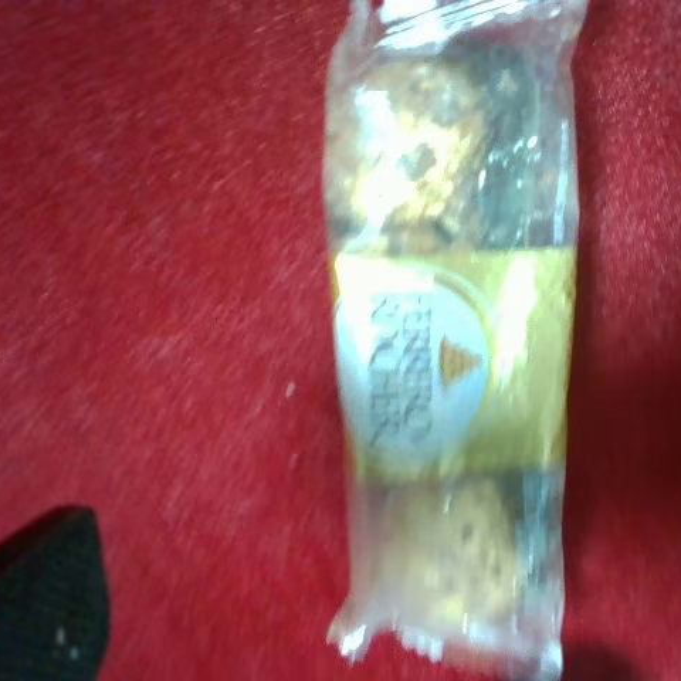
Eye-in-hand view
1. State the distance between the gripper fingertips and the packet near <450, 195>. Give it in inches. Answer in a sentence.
The packet near <450, 195> sits 2.6 in from the gripper's fingertips.
